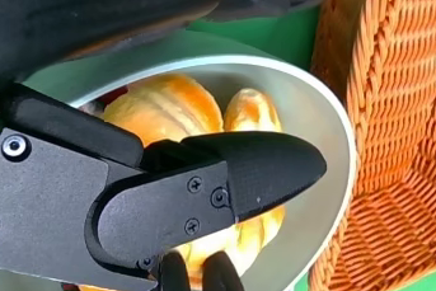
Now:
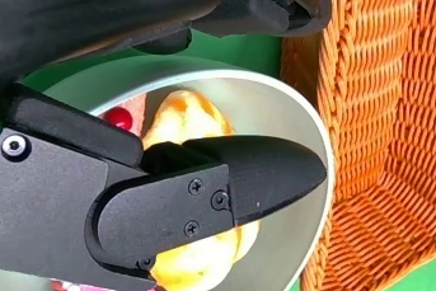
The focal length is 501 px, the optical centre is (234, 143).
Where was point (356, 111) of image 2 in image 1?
[388, 104]
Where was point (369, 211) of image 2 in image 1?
[389, 208]
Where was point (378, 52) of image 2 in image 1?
[419, 45]
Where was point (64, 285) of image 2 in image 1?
hidden
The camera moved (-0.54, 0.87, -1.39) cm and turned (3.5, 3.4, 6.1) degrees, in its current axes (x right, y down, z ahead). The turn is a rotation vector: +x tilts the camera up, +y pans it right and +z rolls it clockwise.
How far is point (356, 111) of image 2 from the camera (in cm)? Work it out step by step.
In image 1: (388, 104)
Lens distortion: small
Without the rotation = (388, 104) rotated by (-3.5, -3.4, -6.1) degrees = (352, 121)
Parallax in y = 121 - 111 = 10 px
Pixels from centre = 121 - 143 = -22 px
Depth = (focal length × move down - pixels from centre × move ahead) / parallax = (501 × 0.87 - (-22) × (-1.39)) / 10 = (435.87 - 30.58) / 10 = 405.29 / 10 = 40.5 cm
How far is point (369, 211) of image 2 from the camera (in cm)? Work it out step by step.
In image 1: (389, 208)
Lens distortion: small
Without the rotation = (389, 208) rotated by (-3.5, -3.4, -6.1) degrees = (366, 223)
Parallax in y = 223 - 211 = 12 px
Pixels from centre = 223 - 143 = 80 px
Depth = (focal length × move down - pixels from centre × move ahead) / parallax = (501 × 0.87 - 80 × (-1.39)) / 12 = (435.87 - (-111.2)) / 12 = 547.07 / 12 = 45.6 cm
